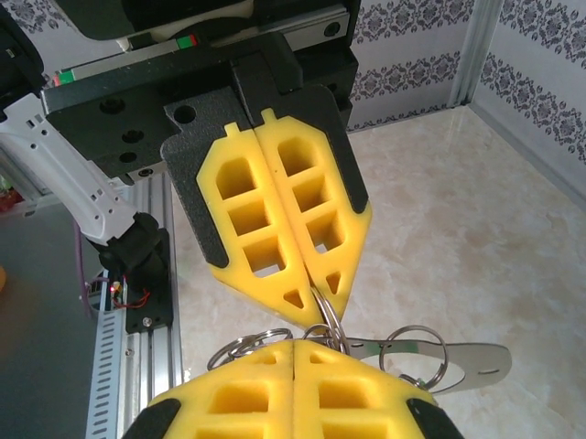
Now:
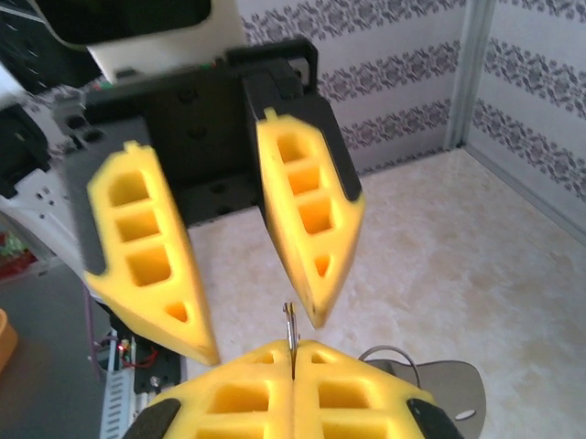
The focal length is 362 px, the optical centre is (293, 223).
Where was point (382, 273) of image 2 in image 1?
[378, 226]
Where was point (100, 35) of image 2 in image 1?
moved
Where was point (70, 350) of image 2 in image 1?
[60, 290]
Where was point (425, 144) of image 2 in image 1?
[429, 100]
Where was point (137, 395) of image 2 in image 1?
[129, 334]
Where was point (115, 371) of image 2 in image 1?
[107, 311]
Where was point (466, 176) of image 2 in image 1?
[469, 134]
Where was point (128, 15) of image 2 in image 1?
moved
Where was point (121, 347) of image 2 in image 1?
[112, 289]
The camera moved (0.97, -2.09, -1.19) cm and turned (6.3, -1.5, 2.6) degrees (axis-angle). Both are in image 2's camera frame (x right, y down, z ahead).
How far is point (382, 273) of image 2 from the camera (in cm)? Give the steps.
Match in image 1: (378, 226)
Lens distortion: small
Without the rotation = (378, 226) rotated by (-6.3, 1.5, -2.6) degrees = (390, 262)
Disparity in y = 262 − 273 = -11 px
Pixels from centre = 262 − 223 = 39 px
Depth = (focal length × move down − pixels from centre × move ahead) ÷ disparity = (362 × (-2.09) − 39 × (-1.19)) ÷ (-11) = (-756.58 − (-46.41)) ÷ (-11) = -710.17 ÷ (-11) = 64.6 cm
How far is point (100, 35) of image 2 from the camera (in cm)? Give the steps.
Match in image 1: it moved, so can't triangulate
Depth ≈ 10.7 cm
